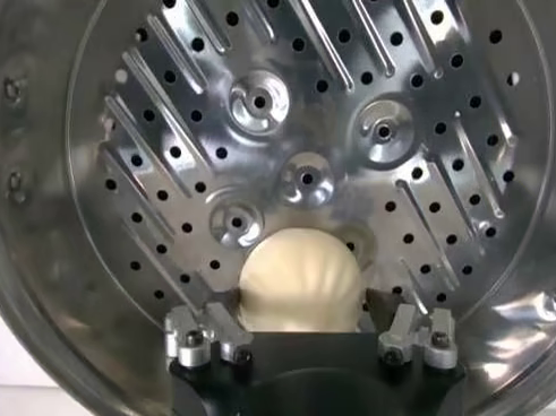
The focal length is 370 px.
1. What's the range from the camera to the spot at pixel [464, 154]?
211 mm, roughly.
2. Range to the spot at pixel [404, 101]?
Around 204 mm.
3. Now determine: the spot at pixel [219, 112] or the spot at pixel [413, 373], which is farther from the camera?
The spot at pixel [219, 112] is the more distant one.
